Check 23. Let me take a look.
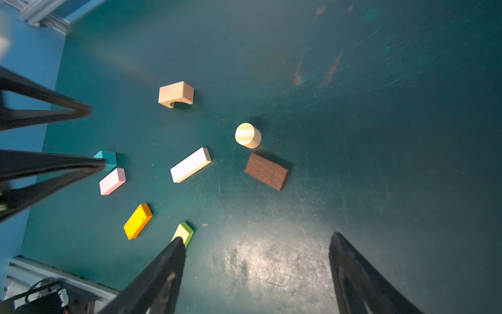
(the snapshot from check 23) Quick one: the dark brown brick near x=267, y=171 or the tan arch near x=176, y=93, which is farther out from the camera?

The tan arch is deeper.

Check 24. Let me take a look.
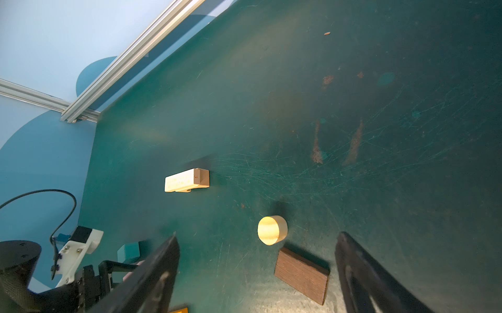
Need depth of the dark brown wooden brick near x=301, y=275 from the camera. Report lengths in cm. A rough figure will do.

That's 20cm.

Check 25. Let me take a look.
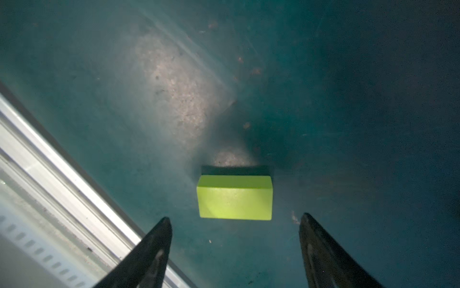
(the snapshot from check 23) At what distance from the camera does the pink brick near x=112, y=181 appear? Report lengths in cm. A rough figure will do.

Roughly 37cm from the viewpoint.

